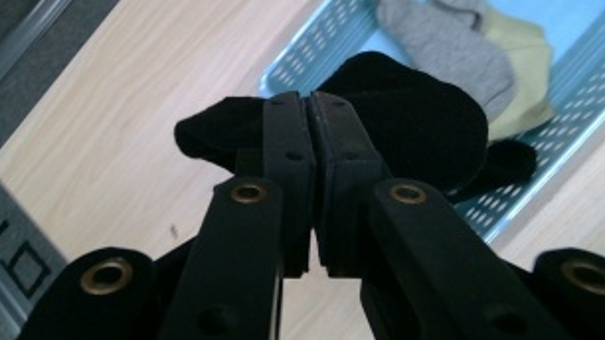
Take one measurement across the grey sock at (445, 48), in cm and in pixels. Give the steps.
Actual span ≈ 13.7 cm
Endpoints: (380, 2), (510, 95)
Apparent span = √((510 - 380)² + (95 - 2)²) = 160 px
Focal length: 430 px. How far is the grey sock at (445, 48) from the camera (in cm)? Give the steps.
Depth = focal length × actual span / apparent span = 430 × 13.7 / 160 = 36.8 cm
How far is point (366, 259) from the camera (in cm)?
8.4
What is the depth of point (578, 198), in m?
0.372
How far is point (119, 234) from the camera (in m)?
0.460
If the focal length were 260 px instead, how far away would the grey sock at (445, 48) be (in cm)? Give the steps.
Depth = focal length × actual span / apparent span = 260 × 13.7 / 160 = 22.3 cm
